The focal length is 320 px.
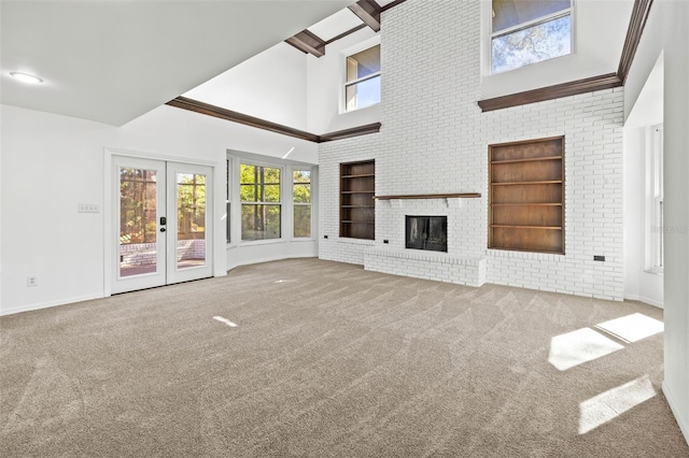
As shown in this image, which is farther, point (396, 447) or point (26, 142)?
point (26, 142)

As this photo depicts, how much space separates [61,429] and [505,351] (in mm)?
2985

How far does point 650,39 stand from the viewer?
2.64 meters

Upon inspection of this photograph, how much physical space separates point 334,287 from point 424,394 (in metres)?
2.97

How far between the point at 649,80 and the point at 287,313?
404cm

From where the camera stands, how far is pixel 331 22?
718 cm

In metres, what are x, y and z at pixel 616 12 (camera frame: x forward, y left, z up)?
(4.17, -3.50, 2.79)

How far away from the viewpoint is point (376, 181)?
671 cm

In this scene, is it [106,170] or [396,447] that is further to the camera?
[106,170]

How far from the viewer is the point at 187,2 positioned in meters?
1.72

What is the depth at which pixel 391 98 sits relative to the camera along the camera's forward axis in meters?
6.41

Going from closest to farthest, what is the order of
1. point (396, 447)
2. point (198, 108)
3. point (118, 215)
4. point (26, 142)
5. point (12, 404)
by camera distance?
point (396, 447) → point (12, 404) → point (26, 142) → point (118, 215) → point (198, 108)

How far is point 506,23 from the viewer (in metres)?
5.24

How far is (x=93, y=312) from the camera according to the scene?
12.3 ft

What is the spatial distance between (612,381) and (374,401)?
1669 mm

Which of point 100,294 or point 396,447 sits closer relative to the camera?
point 396,447

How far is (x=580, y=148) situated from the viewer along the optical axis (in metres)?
4.46

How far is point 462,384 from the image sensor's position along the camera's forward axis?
7.12ft

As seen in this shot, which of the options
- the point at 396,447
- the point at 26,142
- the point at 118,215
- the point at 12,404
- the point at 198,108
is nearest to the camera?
the point at 396,447

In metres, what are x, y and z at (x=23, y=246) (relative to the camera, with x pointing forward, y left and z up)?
(3.74, 3.70, -0.20)

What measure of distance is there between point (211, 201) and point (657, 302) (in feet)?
21.4

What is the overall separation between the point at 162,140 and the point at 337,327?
3.95 metres

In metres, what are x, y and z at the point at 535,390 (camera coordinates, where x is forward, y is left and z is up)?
(2.09, -1.23, -1.04)
